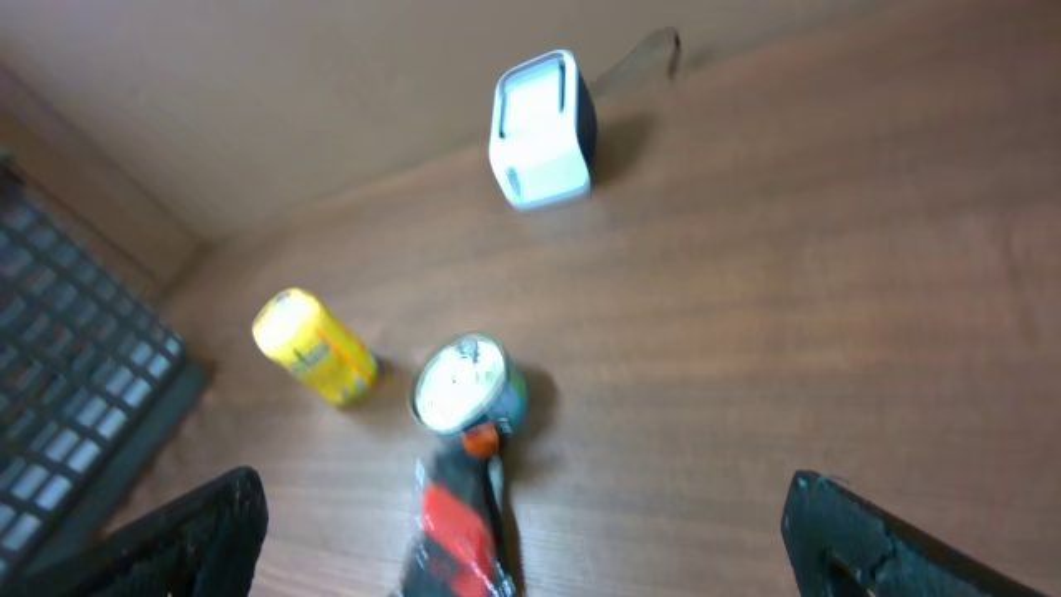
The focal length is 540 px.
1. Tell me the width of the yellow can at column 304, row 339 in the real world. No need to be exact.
About 2 in, judging by the image.
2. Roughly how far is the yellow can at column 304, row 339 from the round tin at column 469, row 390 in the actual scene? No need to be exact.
Just about 6 in.
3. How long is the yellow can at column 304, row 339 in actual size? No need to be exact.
4 in or so.
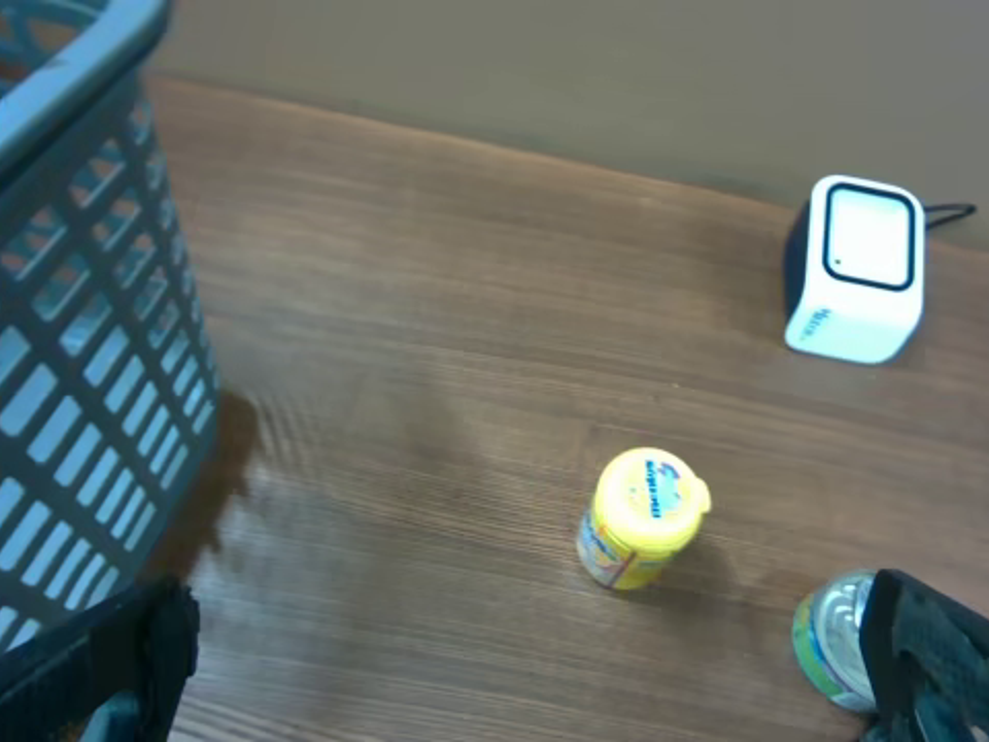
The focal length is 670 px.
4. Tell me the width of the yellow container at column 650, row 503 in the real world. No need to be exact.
About 2 in, judging by the image.
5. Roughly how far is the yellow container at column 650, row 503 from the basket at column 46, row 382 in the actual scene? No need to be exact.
Just about 11 in.
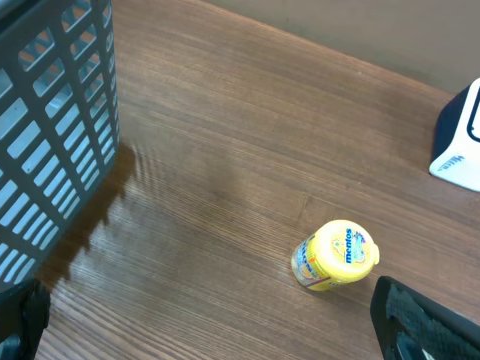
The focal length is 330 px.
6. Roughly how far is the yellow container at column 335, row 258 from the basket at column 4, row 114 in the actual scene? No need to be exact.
Just about 11 in.
